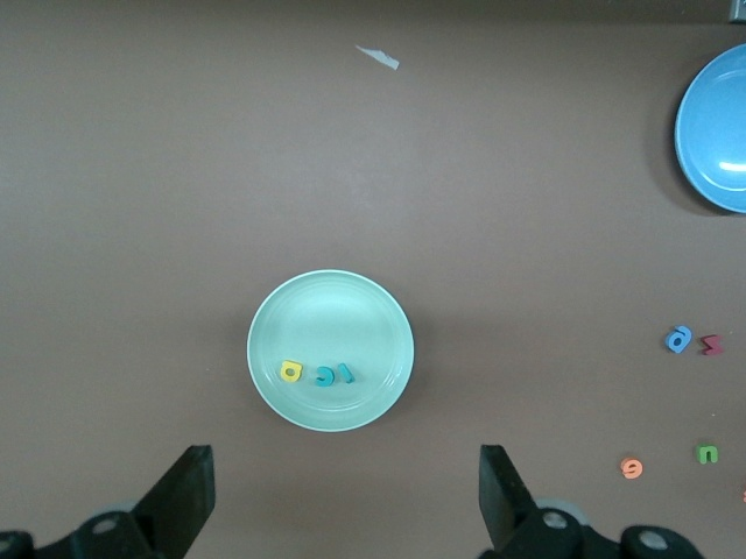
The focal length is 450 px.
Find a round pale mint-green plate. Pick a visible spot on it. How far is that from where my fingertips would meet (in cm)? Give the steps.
Where the fingertips would meet: at (348, 455), depth ≈ 16.4 cm
Round pale mint-green plate: at (328, 317), depth ≈ 55.4 cm
Ahead = object depth − fingertip depth = 55.4 − 16.4 = 39.0 cm
Right of the fingertips ≈ -4.9 cm
Down from the fingertips ≈ -2.2 cm
Total distance = √(ahead² + right² + down²) = √(39.0² + (-4.9)² + (-2.2)²) = 39.4 cm
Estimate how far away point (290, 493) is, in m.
0.579
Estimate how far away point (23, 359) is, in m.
0.550
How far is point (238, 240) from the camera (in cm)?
54.4
